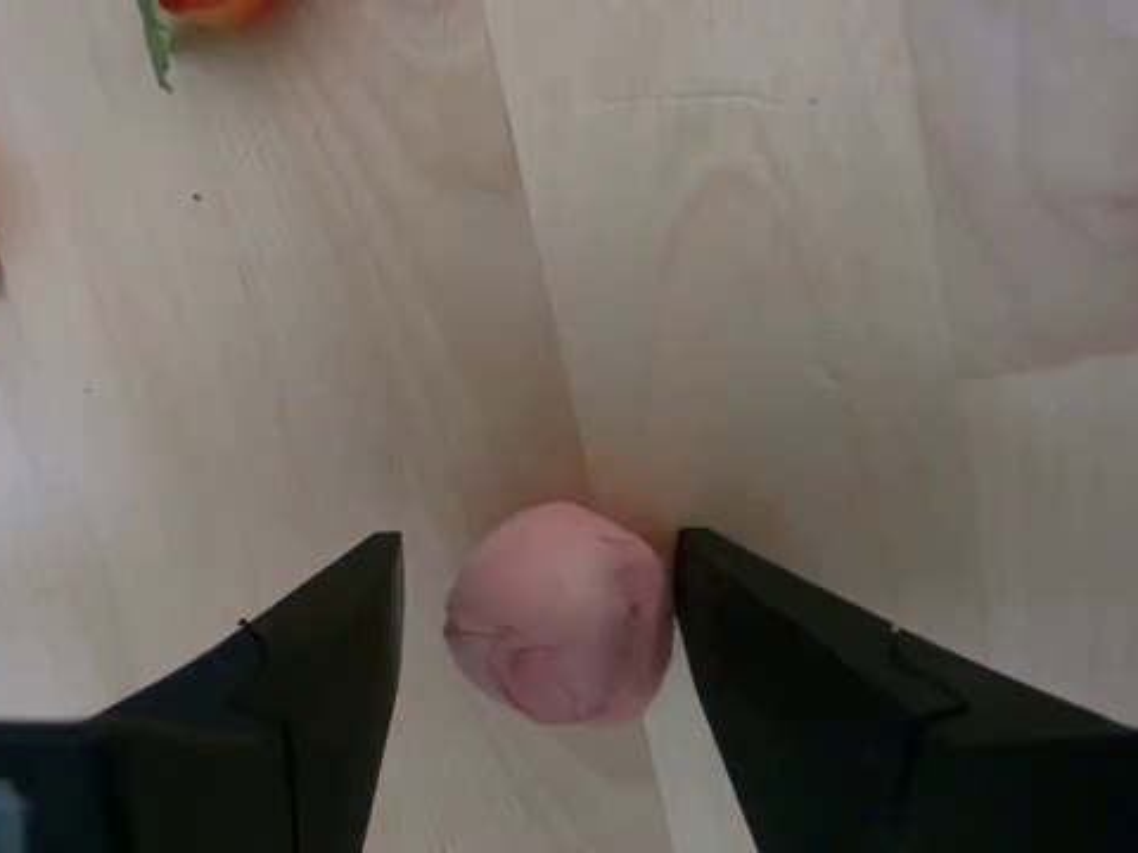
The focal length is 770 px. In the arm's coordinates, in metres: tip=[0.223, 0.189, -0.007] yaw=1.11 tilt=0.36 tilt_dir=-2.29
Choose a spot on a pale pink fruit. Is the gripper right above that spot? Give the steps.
Pale pink fruit: at (560, 610)
Going straight down, the gripper lands at: (540, 561)
Gap right in the picture ≈ 0.005 m
Gap up in the picture ≈ 0.000 m
Picture right, in the arm's axes = (cos(yaw), sin(yaw)) = (cos(1.11), sin(1.11)) = (0.445, 0.896)
Picture up, in the arm's axes = (-sin(yaw), cos(yaw)) = (-0.896, 0.445)
Move = gap right · picture right + gap up · picture up = 0.005 · (0.445, 0.896) + 0.000 · (-0.896, 0.445) = (0.002, 0.004) m
New position = tip + move = (0.223, 0.189) + (0.002, 0.004) = (0.225, 0.193) m
Distance to move = √(0.002² + 0.004²) = 0.004 m
Lined up (within 0.02 m)? 0.004 < 0.02, so yes
